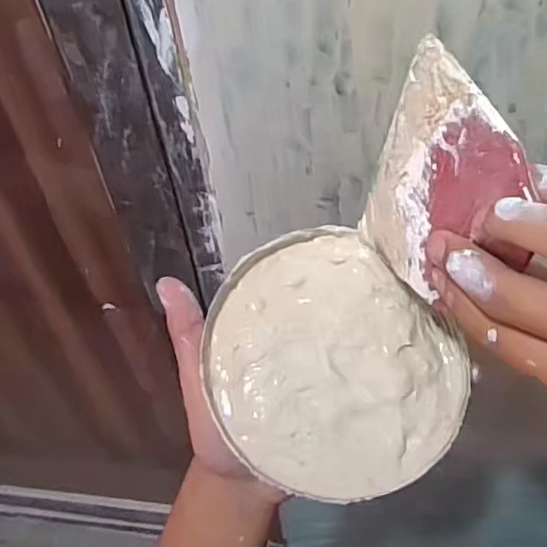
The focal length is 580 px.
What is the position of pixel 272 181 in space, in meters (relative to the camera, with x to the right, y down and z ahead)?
(0.000, -0.085, 0.535)

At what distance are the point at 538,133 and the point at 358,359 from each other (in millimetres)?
266

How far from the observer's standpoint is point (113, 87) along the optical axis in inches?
19.86

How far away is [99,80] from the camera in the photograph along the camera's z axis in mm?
500

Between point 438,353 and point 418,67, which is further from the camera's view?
point 438,353

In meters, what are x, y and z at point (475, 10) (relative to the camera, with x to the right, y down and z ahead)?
(0.142, -0.185, 0.403)

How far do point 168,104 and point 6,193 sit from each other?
554 millimetres

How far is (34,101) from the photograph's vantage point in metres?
0.884

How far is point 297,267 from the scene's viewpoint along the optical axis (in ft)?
1.134

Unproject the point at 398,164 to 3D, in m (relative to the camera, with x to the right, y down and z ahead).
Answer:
(0.065, -0.057, 0.301)

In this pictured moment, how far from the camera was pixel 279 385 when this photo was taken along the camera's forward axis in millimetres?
323

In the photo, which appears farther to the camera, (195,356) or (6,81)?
(6,81)

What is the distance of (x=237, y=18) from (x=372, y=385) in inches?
11.45

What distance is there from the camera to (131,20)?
0.456 metres

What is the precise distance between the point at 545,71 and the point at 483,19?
65 mm

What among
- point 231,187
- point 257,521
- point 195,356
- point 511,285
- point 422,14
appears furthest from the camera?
point 231,187

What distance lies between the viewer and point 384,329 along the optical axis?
1.106 feet

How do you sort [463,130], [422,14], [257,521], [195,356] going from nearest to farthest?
[463,130], [195,356], [257,521], [422,14]

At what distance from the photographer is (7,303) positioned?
4.072 ft

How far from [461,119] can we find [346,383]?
15.5cm

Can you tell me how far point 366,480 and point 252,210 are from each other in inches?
12.55

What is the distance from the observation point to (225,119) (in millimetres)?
499

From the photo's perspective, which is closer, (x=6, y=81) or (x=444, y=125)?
(x=444, y=125)
